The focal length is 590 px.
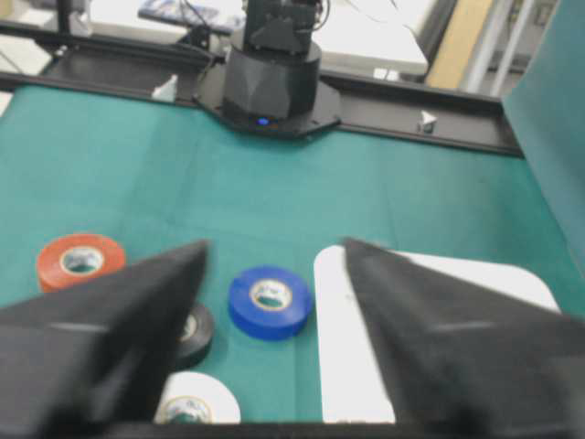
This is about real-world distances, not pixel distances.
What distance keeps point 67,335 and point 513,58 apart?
3.321m

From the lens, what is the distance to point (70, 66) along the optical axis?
80.7cm

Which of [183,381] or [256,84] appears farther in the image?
[256,84]

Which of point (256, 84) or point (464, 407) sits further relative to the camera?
point (256, 84)

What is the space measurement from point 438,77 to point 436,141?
85.26 inches

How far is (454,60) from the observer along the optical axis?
2.787m

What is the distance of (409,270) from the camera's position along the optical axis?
117 mm

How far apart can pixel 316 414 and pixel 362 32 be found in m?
1.025

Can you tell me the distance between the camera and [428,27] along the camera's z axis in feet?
8.720

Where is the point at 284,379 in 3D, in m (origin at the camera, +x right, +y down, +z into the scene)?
(-0.004, 0.118, 0.459)

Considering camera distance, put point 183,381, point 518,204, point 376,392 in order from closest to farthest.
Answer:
point 183,381, point 376,392, point 518,204

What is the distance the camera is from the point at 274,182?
26.33 inches

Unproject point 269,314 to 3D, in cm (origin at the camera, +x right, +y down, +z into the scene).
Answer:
(-1.7, 7.1, 48.4)

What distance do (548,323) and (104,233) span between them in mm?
509

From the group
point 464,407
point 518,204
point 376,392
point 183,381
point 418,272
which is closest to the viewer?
point 464,407

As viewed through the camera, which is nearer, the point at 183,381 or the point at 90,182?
the point at 183,381

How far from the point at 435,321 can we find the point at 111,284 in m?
0.058

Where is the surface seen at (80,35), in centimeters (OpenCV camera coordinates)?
(-30.8, -28.3, 87.3)

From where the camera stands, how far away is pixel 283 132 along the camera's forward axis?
72.9 centimetres

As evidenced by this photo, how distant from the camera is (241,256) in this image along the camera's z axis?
0.561 metres

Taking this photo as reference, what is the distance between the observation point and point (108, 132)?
2.259 ft

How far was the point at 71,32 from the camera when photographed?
88.9 cm

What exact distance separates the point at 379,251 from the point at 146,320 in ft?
0.173
